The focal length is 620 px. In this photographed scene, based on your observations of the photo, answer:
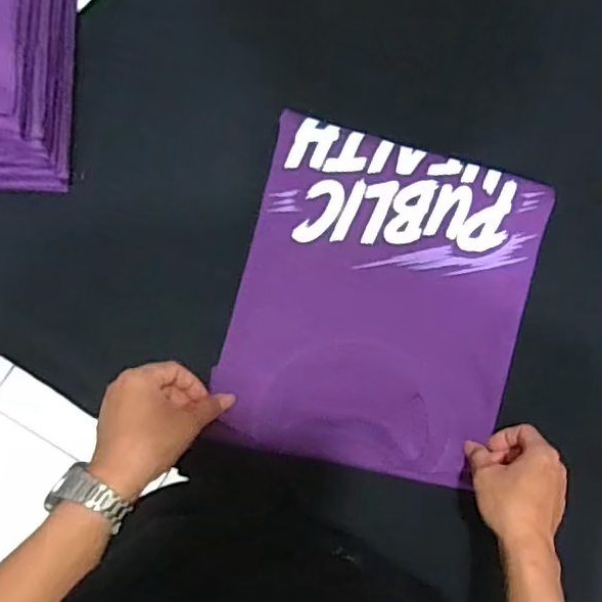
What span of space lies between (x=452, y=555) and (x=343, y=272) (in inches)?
11.93

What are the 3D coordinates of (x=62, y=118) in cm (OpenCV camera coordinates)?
(-19.6, -15.0, 59.6)

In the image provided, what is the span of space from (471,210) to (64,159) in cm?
37.6

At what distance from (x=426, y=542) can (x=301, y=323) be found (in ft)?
0.832

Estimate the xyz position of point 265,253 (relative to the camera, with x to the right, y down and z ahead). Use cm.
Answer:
(-2.6, -3.9, 61.6)

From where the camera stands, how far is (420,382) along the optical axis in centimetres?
60.1

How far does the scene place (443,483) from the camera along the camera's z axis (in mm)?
590

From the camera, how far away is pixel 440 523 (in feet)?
1.966

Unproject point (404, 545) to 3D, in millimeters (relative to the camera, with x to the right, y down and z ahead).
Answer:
(108, 250, 596)

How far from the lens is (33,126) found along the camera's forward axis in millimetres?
545

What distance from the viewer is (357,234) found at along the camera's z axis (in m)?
0.617

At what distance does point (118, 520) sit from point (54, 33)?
0.406 metres

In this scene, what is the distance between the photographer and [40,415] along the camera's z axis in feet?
4.531

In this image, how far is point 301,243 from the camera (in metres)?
0.620

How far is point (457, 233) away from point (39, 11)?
0.395m

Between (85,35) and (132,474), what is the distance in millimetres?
408

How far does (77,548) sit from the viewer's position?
1.485ft

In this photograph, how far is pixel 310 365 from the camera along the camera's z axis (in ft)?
2.017
